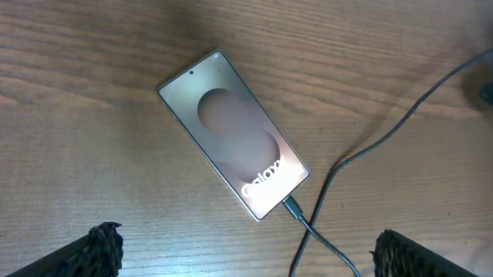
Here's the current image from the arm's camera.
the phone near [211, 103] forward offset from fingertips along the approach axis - 0.188 m.
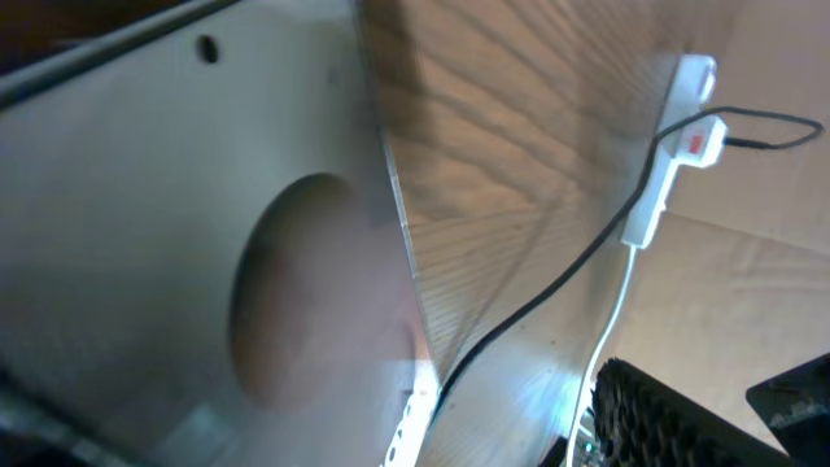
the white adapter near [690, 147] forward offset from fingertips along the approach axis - 0.339 m.
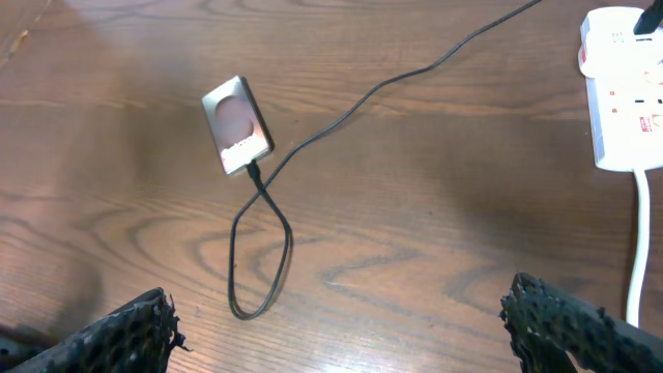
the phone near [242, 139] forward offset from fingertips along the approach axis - 0.403 m.
